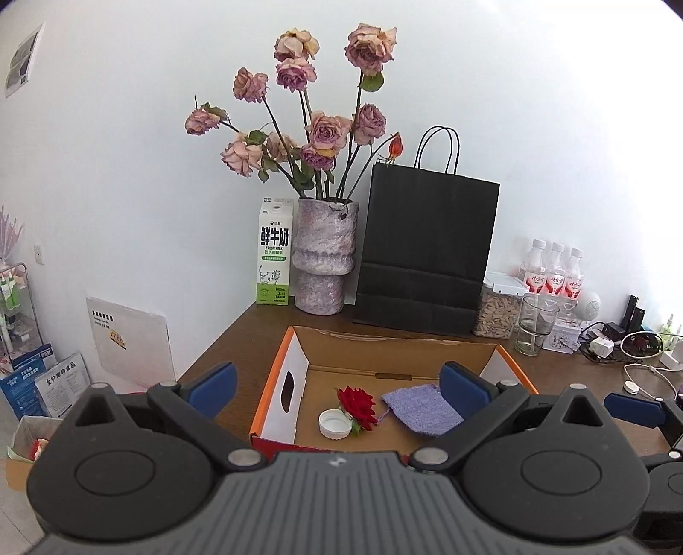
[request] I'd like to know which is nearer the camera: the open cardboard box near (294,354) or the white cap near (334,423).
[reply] The white cap.
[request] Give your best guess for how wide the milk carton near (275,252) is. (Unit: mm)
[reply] 72mm.
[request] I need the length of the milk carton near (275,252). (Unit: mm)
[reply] 235mm.
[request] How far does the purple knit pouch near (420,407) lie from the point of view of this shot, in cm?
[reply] 39.9cm.
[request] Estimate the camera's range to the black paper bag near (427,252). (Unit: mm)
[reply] 611mm.
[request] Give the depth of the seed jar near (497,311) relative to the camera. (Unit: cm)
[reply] 62.3cm.
